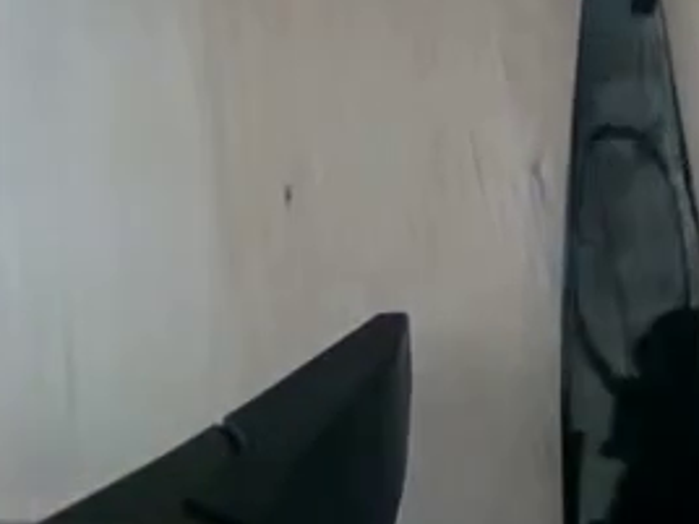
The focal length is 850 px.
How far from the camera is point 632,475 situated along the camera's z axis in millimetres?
82

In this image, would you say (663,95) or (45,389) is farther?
(45,389)

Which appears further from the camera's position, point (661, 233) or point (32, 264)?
point (32, 264)

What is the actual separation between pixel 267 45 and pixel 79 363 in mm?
44

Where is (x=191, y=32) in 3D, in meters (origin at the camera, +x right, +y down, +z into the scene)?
(-0.019, -0.028, 0.108)

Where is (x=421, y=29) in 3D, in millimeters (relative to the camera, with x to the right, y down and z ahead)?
(8, -27, 98)

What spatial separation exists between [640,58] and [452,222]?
0.089 ft

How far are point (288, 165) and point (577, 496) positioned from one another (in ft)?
0.162

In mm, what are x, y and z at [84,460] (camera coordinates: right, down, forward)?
(-30, 23, 108)

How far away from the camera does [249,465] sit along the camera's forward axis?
0.070m

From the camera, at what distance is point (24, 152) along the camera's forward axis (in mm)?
115

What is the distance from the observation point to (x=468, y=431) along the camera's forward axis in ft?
0.300

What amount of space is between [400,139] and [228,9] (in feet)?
0.092

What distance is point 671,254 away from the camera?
0.083 meters

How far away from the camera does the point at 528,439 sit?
0.089 meters

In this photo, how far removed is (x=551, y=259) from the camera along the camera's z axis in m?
0.090

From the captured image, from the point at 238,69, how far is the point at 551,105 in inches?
1.51

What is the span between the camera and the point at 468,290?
0.093m

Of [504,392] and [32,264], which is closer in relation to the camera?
[504,392]

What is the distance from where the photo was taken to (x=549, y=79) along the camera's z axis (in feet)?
0.303

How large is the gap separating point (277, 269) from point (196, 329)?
0.012 meters
